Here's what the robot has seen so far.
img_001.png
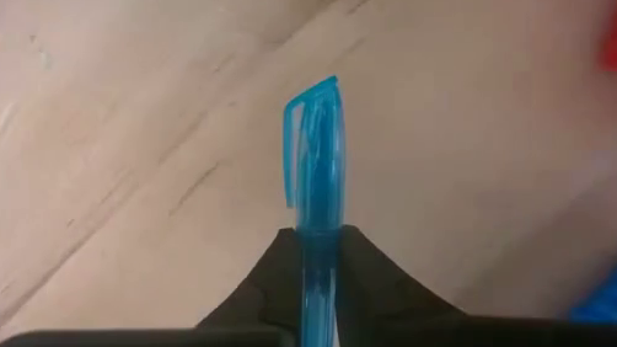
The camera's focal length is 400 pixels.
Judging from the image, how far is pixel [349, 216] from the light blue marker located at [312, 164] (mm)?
46mm.
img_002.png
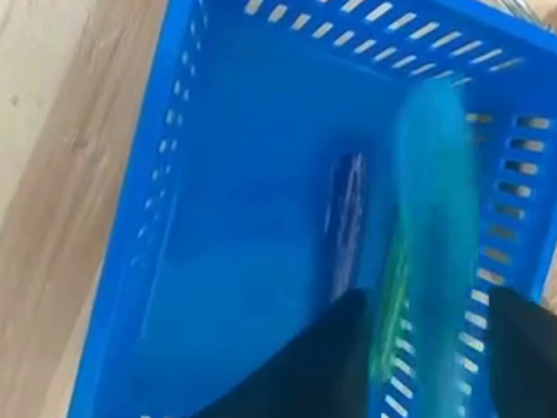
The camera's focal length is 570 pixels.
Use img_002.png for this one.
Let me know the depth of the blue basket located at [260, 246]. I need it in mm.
190mm.
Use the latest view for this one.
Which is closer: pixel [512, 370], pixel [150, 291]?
Pixel [512, 370].
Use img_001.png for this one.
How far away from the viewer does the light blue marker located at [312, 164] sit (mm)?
108mm.
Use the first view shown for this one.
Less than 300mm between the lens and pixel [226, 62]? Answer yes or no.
Yes.
